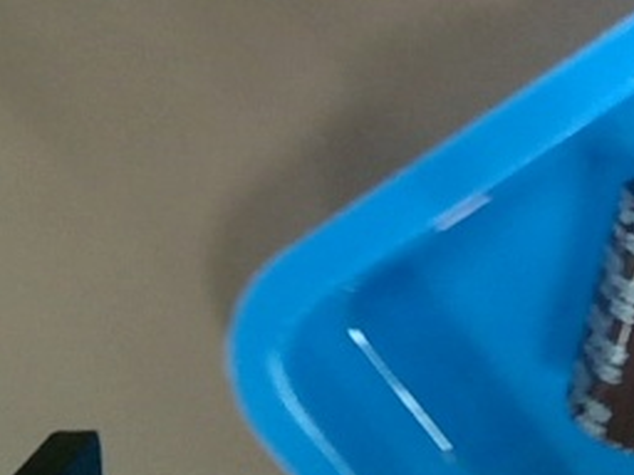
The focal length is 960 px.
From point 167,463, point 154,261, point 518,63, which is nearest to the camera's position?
point 518,63

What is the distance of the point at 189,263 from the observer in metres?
0.269

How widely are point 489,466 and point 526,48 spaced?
0.118 metres

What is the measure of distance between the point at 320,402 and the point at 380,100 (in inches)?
3.03

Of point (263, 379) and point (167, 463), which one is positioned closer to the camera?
point (263, 379)

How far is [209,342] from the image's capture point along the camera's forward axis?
27.7cm

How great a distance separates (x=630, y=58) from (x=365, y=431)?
0.118 meters

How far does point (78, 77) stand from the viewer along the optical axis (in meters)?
0.254

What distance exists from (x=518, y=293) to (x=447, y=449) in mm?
50

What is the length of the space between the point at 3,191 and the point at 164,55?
0.061 m

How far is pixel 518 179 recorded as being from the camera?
239mm

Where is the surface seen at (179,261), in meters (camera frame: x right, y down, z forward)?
(-0.036, 0.006, 0.269)

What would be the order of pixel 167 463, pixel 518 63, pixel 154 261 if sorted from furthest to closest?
pixel 167 463, pixel 154 261, pixel 518 63

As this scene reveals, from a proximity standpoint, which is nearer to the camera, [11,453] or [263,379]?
[263,379]

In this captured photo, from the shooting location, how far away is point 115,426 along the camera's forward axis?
0.960 ft

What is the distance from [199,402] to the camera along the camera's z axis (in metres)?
0.285

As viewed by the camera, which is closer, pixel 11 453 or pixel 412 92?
pixel 412 92

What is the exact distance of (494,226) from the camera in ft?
0.807

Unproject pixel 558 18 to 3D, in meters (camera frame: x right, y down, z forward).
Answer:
(0.059, -0.053, 0.225)

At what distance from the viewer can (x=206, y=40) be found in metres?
0.244

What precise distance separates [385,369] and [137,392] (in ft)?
0.238

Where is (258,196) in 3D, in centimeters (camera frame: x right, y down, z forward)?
(-1.5, -1.1, 25.8)

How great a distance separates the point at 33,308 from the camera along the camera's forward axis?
0.283 metres
